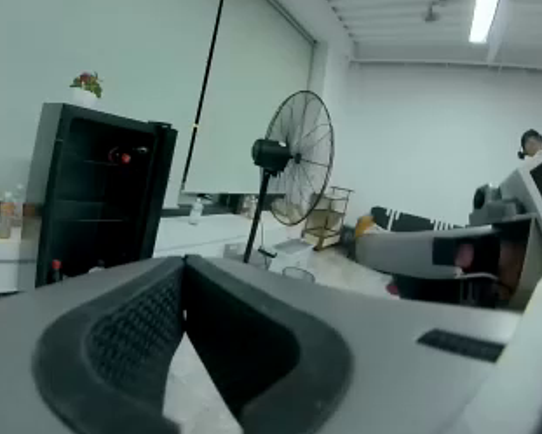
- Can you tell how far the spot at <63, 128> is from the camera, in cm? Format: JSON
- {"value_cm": 54.5}
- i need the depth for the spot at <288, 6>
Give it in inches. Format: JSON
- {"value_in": 88.9}
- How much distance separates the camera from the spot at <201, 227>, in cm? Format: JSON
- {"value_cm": 212.2}
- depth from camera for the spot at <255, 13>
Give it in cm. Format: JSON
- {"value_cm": 195.0}
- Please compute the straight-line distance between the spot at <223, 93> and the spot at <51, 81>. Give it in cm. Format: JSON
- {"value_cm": 133.1}
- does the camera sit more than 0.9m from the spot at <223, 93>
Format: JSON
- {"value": true}
